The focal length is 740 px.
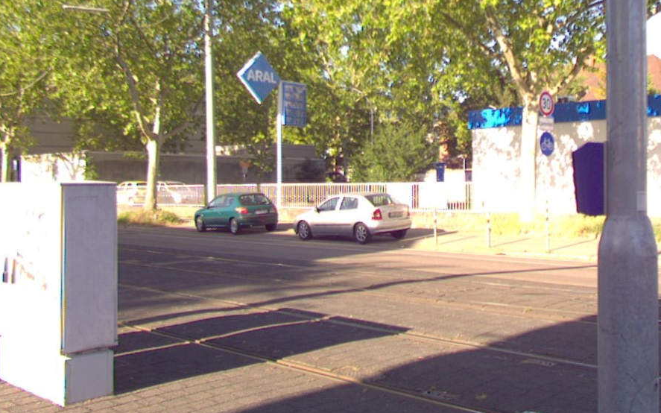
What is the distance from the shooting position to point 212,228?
27.7m

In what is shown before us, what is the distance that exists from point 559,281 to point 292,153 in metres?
48.6

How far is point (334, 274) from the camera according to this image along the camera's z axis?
1202 cm

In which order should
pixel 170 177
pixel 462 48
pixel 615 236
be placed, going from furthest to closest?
pixel 170 177 → pixel 462 48 → pixel 615 236

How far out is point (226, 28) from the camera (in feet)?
131

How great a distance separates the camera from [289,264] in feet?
45.3

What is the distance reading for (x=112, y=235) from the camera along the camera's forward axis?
5.15 metres

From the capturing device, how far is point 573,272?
41.6ft

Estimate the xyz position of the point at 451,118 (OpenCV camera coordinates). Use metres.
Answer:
(9.63, -6.69, 57.73)

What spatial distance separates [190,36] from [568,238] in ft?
68.3

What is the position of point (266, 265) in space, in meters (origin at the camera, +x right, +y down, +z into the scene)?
(-1.12, 1.03, 13.94)

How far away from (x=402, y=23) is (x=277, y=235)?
9651mm

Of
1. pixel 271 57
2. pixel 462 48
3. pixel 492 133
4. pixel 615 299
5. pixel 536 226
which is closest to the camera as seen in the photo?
pixel 615 299

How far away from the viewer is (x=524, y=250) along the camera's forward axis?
58.8 feet

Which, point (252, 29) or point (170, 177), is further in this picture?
point (170, 177)

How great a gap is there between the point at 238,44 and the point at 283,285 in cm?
2301

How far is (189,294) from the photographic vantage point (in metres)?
10.1

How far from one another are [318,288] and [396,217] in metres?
11.3

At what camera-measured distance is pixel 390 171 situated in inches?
1290

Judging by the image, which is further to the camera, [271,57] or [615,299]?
[271,57]

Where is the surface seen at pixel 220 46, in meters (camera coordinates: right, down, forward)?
(-4.75, -6.86, 33.39)

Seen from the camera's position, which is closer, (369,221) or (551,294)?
(551,294)

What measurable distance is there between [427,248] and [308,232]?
15.7 ft
